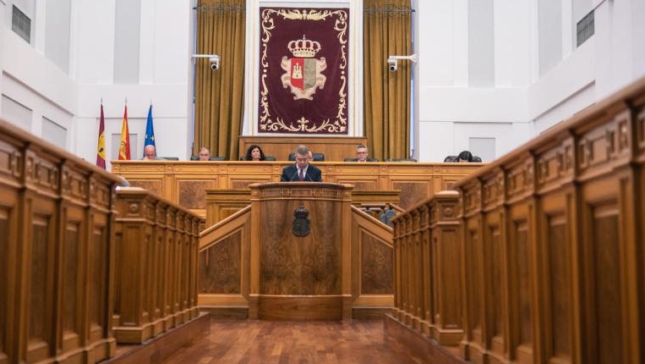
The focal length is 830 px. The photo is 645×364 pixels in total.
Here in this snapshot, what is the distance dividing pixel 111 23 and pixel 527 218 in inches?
481

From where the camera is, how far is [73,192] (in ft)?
11.7

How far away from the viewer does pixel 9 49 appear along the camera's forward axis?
1099cm

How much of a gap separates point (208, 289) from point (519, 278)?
16.9 ft

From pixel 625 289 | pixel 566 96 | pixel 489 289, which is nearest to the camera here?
pixel 625 289

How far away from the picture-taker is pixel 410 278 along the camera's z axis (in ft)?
19.9

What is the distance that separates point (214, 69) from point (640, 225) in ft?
45.1

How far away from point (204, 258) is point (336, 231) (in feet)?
4.37

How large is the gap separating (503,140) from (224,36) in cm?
565

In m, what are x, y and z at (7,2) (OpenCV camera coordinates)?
(-4.25, -2.41, 11.02)

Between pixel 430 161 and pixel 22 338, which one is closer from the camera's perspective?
pixel 22 338

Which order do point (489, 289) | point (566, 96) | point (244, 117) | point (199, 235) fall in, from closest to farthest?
point (489, 289)
point (199, 235)
point (566, 96)
point (244, 117)

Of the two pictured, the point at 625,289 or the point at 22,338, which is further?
the point at 22,338

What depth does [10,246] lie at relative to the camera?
2.85 meters

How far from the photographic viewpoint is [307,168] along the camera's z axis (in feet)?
29.2

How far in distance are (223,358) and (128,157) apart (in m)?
8.95

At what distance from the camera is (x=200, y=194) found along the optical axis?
1180 centimetres

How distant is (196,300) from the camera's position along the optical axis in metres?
6.68

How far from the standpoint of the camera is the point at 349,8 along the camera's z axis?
592 inches

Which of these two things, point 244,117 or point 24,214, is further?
point 244,117

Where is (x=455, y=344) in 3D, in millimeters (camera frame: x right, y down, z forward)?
(749, 918, 4693)

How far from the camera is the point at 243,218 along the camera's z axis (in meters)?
8.07

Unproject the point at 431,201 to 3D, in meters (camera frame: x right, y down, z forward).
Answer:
(0.65, 0.12, 4.97)
